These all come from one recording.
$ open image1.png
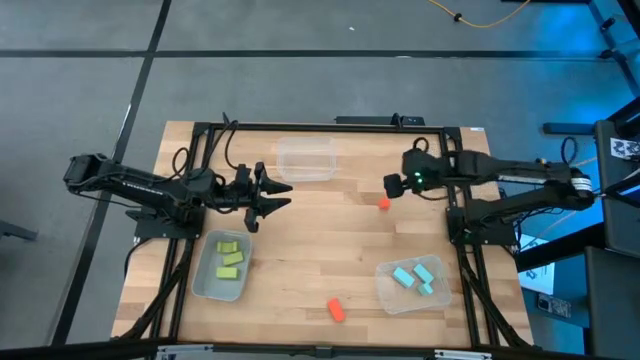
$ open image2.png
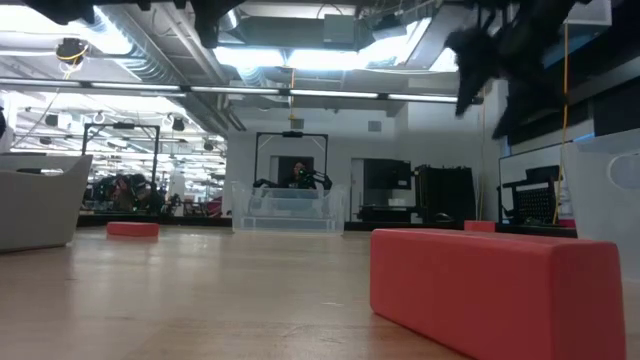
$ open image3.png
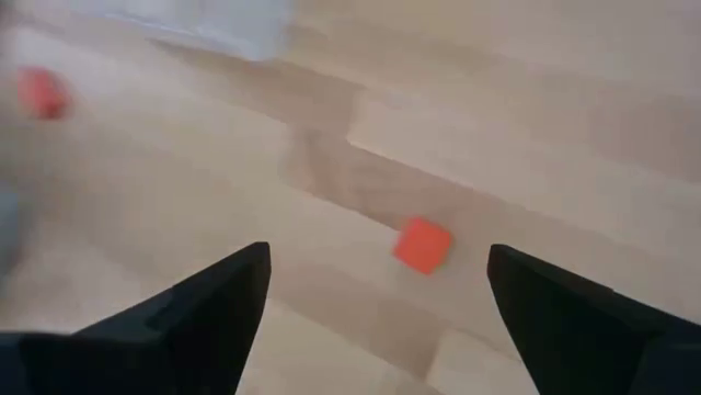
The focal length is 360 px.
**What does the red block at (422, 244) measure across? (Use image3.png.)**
3.7 cm

